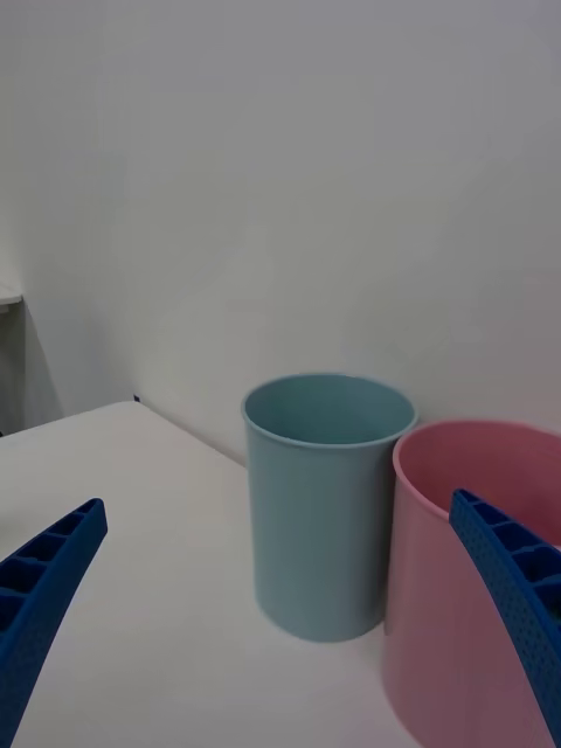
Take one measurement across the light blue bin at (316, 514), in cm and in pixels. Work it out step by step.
Actual size ≈ 26.6 cm
Edge pixels: (329, 374), (329, 642)
Size in the image = 642 - 374 = 268 px
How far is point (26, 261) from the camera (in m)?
1.329
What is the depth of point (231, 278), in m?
0.640
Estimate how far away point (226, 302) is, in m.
0.667
